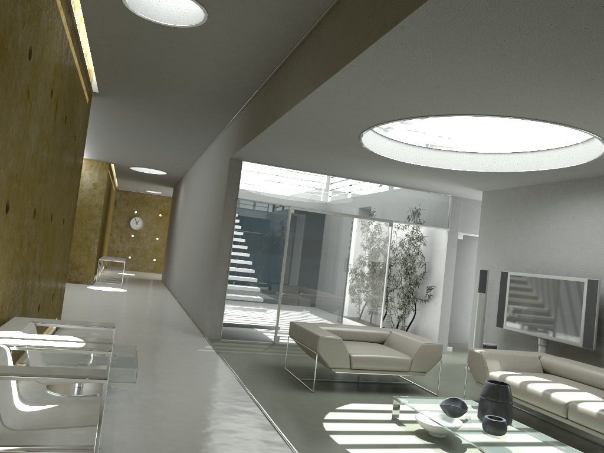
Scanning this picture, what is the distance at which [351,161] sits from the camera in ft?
23.2

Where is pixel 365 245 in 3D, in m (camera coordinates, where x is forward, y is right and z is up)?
(8.47, 1.04, -0.31)

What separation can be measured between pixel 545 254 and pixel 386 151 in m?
2.53

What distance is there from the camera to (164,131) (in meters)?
9.32

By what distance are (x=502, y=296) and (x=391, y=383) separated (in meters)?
2.21

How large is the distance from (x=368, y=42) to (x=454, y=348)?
23.4ft

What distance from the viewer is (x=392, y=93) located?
13.5ft

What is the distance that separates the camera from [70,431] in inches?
139

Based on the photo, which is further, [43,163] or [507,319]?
[507,319]

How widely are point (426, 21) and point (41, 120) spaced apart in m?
2.96

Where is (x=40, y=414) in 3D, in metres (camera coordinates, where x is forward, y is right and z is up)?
(2.76, -1.38, -1.00)

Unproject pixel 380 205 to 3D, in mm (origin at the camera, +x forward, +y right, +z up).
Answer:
(8615, 1297, 345)

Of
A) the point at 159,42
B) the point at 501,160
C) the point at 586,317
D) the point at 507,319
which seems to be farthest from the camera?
the point at 507,319

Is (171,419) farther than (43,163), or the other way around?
(43,163)

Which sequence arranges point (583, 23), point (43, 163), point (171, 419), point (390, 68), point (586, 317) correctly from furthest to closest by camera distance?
point (586, 317) → point (43, 163) → point (171, 419) → point (390, 68) → point (583, 23)

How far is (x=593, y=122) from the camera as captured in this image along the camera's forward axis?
4276 millimetres

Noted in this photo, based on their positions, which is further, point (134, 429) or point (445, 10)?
point (134, 429)

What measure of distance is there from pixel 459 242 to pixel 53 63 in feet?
23.5

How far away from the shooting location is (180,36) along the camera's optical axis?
4995 millimetres

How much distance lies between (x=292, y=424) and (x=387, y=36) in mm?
2987

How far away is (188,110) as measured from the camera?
7.70 m

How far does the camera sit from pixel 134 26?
4.87 m

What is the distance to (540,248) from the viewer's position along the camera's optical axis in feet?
22.8
